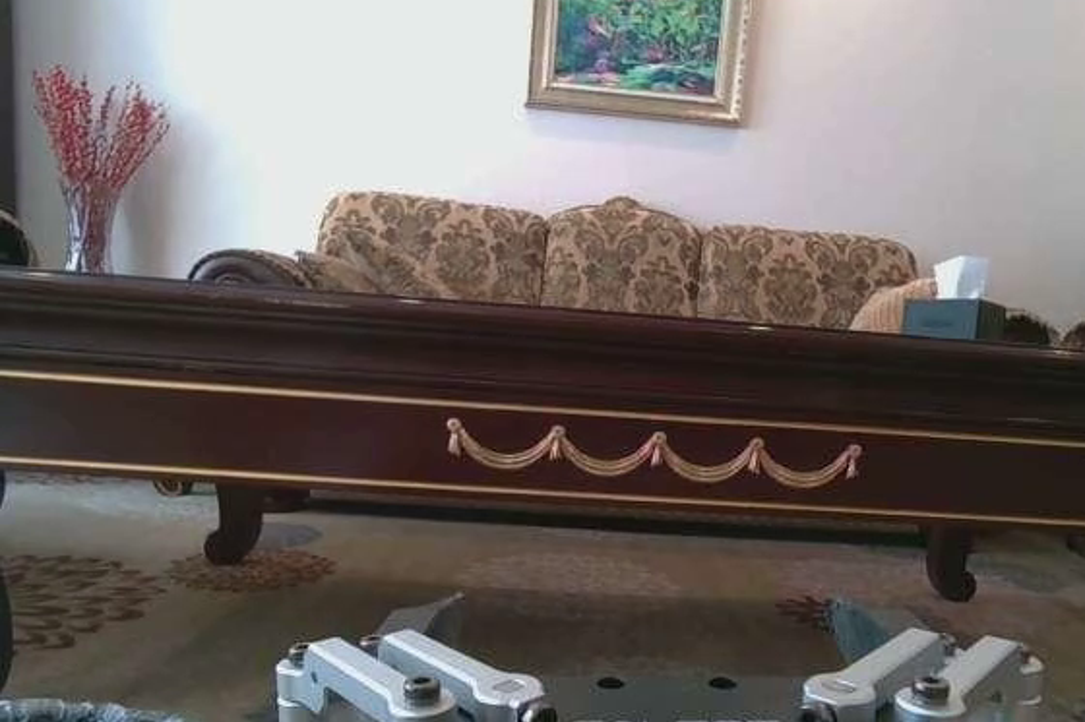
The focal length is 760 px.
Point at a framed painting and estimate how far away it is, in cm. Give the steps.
Pixel: (630, 39)
Endpoints: (533, 31), (745, 46)
Size in the image = sqrt((745 - 533)**2 + (46 - 31)**2) = 213 px
Real size ~ 77.6 cm
Depth = focal length * real size / size in the image = 760 * 77.6 / 213 = 276.9 cm
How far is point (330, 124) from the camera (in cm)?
273.0
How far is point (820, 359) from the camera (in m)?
0.806
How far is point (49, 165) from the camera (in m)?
2.677
